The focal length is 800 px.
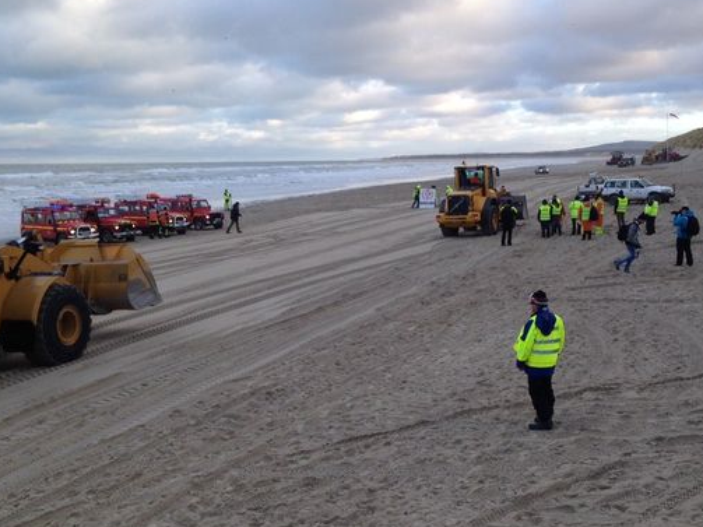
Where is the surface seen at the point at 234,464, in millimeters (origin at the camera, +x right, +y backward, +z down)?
(-1075, -7320, 1844)

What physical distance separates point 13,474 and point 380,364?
4951 millimetres

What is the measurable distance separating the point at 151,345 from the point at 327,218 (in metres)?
27.5

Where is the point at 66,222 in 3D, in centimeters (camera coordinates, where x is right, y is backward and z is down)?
(-1137, -3195, -162)

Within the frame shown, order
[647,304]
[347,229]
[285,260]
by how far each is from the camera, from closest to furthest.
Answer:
[647,304], [285,260], [347,229]

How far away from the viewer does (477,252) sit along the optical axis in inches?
941

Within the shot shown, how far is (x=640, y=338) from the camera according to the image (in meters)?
11.3

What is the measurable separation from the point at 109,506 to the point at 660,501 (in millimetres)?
4305

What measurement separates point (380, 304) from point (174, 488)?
935 centimetres

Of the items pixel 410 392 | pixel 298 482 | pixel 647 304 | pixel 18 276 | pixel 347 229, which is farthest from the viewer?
pixel 347 229

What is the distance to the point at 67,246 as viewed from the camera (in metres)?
13.4

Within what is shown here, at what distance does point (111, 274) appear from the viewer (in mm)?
13014

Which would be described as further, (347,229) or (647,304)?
(347,229)

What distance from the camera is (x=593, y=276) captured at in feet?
57.2

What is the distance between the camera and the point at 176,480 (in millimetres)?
7008

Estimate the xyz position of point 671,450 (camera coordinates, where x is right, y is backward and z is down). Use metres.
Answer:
(2.75, -6.83, 1.61)

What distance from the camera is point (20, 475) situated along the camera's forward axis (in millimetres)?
7381

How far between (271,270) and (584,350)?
1238cm

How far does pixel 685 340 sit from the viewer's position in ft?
36.1

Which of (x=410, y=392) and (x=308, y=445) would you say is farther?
(x=410, y=392)

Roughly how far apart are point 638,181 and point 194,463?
36.8 metres

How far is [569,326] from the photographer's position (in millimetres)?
12352

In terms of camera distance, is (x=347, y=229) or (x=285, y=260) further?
(x=347, y=229)
